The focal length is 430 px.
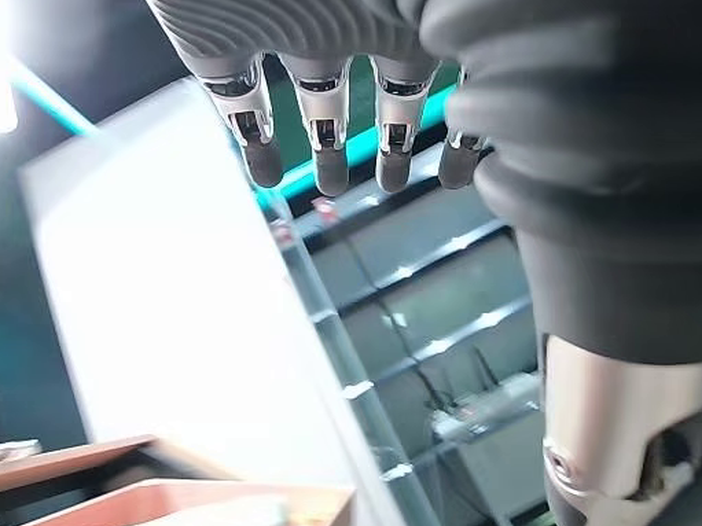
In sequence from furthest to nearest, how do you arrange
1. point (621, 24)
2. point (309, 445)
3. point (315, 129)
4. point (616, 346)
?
point (309, 445)
point (315, 129)
point (616, 346)
point (621, 24)

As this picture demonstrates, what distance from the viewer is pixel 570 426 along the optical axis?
8.1 centimetres

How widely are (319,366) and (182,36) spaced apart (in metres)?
1.02

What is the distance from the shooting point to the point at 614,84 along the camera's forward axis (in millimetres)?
45

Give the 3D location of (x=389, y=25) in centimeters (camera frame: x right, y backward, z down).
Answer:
(0.7, -7.9, -4.2)

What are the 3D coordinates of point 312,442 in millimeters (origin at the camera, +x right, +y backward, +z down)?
(-91, -1009, 433)

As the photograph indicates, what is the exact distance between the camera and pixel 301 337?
1093 millimetres

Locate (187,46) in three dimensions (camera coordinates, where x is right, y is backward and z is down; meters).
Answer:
(-0.032, -0.090, -0.042)

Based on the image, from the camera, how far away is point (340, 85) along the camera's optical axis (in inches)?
5.73

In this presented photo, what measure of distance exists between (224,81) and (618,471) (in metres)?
0.12

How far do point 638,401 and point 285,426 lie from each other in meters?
1.06

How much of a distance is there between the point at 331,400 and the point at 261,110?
0.96m

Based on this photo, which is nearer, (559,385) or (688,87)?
(688,87)

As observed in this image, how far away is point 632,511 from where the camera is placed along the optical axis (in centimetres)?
8.8

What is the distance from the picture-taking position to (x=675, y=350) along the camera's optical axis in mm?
64

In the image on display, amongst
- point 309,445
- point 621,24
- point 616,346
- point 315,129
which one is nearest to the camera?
point 621,24

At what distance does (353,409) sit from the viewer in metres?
1.04

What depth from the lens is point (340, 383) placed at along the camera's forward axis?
1.06 m

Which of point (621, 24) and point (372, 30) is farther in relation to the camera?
point (372, 30)

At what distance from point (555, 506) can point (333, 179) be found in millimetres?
140

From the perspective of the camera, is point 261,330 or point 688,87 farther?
point 261,330

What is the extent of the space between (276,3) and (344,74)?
0.07 metres

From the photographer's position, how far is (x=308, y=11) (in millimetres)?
77
